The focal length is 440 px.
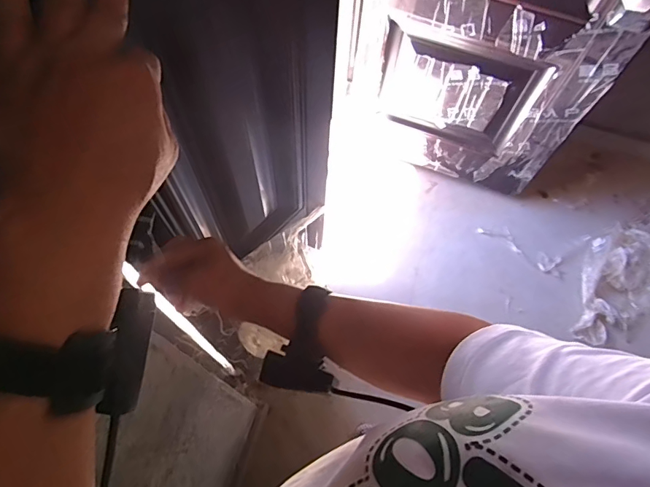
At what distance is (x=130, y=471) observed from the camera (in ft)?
1.559

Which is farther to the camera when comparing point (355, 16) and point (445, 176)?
point (445, 176)

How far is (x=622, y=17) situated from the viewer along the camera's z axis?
0.990 meters

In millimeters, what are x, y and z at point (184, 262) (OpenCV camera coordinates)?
(-148, 19, 475)

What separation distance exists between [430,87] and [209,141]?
3.810 ft

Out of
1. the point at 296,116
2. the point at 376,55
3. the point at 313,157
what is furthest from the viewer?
the point at 376,55

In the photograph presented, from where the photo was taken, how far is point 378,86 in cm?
153.3

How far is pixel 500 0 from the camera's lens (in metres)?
1.077

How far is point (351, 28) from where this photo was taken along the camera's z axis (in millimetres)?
1463

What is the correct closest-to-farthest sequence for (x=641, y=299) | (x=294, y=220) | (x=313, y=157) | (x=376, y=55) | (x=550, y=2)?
(x=313, y=157)
(x=294, y=220)
(x=550, y=2)
(x=376, y=55)
(x=641, y=299)

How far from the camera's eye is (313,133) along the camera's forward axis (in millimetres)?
632

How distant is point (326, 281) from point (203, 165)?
1214mm

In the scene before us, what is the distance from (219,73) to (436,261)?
4.619ft

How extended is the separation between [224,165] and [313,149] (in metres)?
0.194

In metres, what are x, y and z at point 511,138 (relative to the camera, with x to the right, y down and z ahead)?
(0.654, -0.370, 1.513)

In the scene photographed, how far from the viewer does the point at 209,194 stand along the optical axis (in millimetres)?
540

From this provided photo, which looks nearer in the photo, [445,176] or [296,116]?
[296,116]

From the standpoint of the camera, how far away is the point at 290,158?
0.636 metres

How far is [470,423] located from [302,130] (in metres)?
0.457

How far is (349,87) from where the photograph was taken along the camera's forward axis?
64.73 inches

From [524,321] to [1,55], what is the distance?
5.448 feet

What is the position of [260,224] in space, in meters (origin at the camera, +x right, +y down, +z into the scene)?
(-0.102, -0.033, 0.708)
